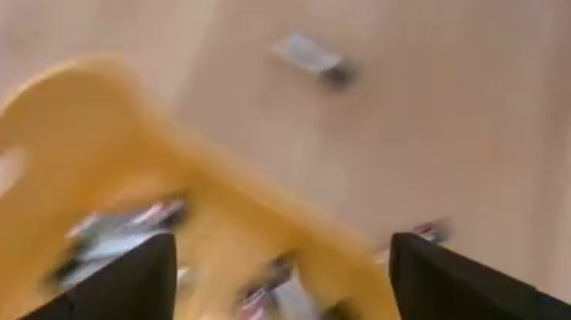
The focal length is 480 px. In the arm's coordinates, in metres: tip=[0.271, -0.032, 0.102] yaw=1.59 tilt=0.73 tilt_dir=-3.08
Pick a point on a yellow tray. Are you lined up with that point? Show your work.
Yellow tray: pixel (79, 153)
Going straight down, the gripper lands at: (280, 311)
Gap right in the picture ≈ -0.090 m
Gap up in the picture ≈ 0.068 m
Picture right, in the arm's axes = (cos(yaw), sin(yaw)) = (cos(1.59), sin(1.59)) = (-0.019, 1.000)
Picture up, in the arm's axes = (-sin(yaw), cos(yaw)) = (-1.000, -0.019)
Move = gap right · picture right + gap up · picture up = -0.090 · (-0.019, 1.000) + 0.068 · (-1.000, -0.019) = (-0.066, -0.091) m
Goal = tip + move = (0.271, -0.032) + (-0.066, -0.091) = (0.205, -0.123) m
Length of the move = √((-0.066)² + (-0.091)²) = 0.112 m
Lined up (within 0.02 m)? 0.112 ≥ 0.02, so no
